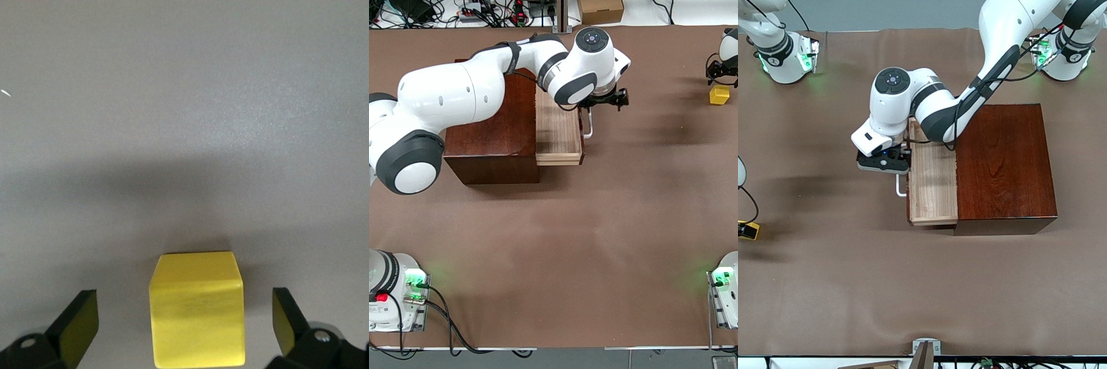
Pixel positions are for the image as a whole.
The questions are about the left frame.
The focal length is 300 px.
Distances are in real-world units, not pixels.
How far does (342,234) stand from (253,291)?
72 mm

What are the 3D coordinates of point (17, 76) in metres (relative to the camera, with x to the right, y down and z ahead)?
(-0.108, -0.070, 0.199)

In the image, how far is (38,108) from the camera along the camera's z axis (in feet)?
0.656

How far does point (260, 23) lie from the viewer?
185 millimetres

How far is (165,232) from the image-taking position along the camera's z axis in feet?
0.665

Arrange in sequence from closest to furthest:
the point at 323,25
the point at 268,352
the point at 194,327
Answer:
1. the point at 194,327
2. the point at 323,25
3. the point at 268,352

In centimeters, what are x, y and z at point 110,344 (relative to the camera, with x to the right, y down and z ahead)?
(-5.2, 11.4, 21.3)

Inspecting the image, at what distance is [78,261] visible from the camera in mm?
208

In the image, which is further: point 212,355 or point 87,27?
point 87,27

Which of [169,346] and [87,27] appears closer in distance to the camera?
[169,346]

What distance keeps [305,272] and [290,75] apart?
0.432ft

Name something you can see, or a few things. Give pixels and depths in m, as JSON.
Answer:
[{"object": "yellow block", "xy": [196, 308], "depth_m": 0.157}]

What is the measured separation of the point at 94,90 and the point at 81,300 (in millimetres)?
128

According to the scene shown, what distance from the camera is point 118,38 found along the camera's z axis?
7.56 inches

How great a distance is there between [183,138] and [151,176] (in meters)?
0.033

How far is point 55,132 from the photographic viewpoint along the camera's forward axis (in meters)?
0.201

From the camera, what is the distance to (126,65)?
0.634ft

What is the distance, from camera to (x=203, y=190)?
19.8 cm
